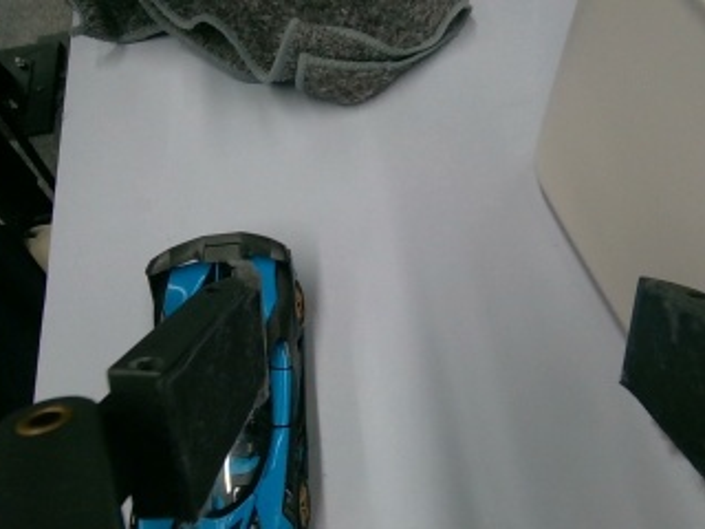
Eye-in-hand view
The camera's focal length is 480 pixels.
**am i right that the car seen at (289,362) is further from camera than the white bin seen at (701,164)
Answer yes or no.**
yes

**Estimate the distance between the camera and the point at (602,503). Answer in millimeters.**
194 millimetres

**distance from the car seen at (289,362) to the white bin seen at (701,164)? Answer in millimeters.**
173 millimetres

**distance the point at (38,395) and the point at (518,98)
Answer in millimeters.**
307 millimetres

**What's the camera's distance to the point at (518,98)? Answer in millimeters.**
287 millimetres

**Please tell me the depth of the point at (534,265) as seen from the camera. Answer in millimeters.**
242 millimetres

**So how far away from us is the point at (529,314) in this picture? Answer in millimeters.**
232 millimetres

